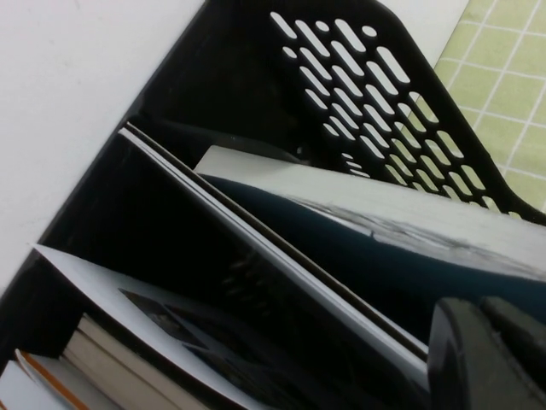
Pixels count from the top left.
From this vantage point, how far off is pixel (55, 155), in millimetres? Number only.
226
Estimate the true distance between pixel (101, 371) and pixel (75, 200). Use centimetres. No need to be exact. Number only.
8
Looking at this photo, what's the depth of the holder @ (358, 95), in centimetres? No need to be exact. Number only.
30
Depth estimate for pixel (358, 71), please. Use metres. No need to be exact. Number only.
0.28
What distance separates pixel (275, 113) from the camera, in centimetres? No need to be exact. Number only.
33
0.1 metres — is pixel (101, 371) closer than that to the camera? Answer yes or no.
no
